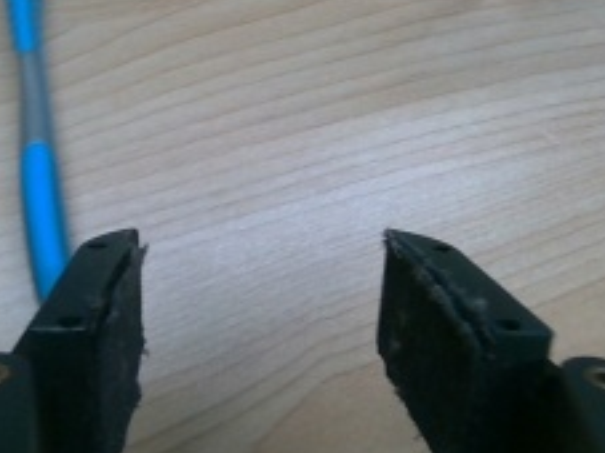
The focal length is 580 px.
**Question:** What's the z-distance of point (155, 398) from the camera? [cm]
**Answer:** Depth: 12.1 centimeters.

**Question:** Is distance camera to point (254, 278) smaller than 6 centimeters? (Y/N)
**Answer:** N.

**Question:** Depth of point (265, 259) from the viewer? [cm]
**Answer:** The depth is 14.2 centimeters.

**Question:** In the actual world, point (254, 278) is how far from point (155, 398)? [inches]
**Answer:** About 1.4 inches, straight-line.

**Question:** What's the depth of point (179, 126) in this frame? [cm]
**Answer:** Roughly 15.5 centimeters from the viewpoint.

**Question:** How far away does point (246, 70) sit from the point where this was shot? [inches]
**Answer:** Maybe 6.7 inches.

